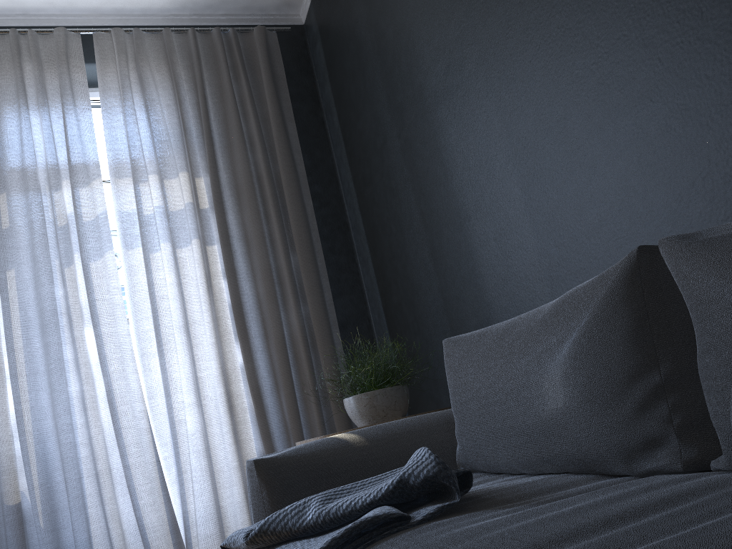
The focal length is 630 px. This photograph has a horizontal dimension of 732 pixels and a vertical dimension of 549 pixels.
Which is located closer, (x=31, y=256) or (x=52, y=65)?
(x=31, y=256)

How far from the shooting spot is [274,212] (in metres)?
3.10

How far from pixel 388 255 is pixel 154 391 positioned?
1211mm

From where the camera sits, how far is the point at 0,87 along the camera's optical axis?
294cm

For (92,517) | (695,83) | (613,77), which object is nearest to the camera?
(695,83)

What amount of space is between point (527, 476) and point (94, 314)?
2.03 m

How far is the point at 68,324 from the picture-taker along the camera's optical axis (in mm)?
2714

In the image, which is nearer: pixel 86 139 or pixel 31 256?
pixel 31 256

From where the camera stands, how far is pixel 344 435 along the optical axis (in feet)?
6.00

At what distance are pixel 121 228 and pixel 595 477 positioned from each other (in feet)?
7.91

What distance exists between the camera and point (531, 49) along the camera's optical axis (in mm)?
1765

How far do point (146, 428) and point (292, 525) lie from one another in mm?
1592

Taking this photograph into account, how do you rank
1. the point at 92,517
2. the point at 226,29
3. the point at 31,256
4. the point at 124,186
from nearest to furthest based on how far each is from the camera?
the point at 92,517
the point at 31,256
the point at 124,186
the point at 226,29

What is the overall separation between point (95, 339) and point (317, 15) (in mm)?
2079

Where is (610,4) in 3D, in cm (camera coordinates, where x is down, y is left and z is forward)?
(-65, -57, 147)

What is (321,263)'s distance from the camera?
3.17 meters

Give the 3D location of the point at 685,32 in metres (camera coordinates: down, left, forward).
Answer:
(-0.51, -0.65, 1.29)

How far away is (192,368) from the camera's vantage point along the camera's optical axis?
111 inches

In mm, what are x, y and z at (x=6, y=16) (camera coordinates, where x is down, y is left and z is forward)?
(-1355, 1817, 3206)

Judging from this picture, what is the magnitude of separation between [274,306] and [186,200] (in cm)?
67

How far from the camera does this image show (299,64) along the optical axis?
3.64 meters

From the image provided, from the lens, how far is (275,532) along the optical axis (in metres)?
1.33

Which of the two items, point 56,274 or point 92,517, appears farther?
point 56,274
